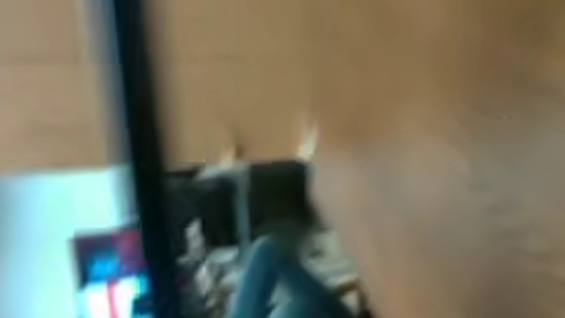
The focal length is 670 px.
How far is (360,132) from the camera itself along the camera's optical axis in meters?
0.724

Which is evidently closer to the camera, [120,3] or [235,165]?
[120,3]

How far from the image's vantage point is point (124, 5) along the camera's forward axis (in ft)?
0.287

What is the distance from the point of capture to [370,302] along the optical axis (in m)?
0.739

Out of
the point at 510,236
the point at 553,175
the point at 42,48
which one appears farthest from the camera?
the point at 42,48

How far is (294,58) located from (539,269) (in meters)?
0.566

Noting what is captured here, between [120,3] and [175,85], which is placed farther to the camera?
[175,85]

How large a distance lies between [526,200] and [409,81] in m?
0.201

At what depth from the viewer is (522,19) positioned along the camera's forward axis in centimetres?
39.4

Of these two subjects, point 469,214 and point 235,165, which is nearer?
point 469,214

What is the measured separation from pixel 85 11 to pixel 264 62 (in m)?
0.222

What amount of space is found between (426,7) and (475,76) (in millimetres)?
97

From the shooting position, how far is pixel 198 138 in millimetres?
899

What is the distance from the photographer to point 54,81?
0.826m

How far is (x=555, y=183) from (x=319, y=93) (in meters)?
0.525

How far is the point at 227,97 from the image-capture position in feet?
2.936

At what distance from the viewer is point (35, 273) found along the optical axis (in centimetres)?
393.2

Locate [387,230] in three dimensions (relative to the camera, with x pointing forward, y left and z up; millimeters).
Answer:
(666, -107, -73)

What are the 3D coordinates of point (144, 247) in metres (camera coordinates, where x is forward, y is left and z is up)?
(0.110, 0.021, -0.014)

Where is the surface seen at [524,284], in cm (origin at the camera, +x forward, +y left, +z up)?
(41.4, -15.8, -8.2)

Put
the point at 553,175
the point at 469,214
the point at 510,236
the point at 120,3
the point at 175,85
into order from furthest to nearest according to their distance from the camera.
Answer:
the point at 175,85, the point at 469,214, the point at 510,236, the point at 553,175, the point at 120,3

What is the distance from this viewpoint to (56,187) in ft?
12.640

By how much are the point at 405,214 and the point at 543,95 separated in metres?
0.254
